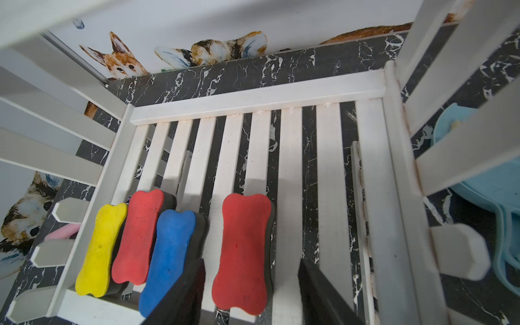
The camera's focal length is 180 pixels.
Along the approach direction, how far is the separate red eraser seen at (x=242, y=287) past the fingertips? 0.7 cm
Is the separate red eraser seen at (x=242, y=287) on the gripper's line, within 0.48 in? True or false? false
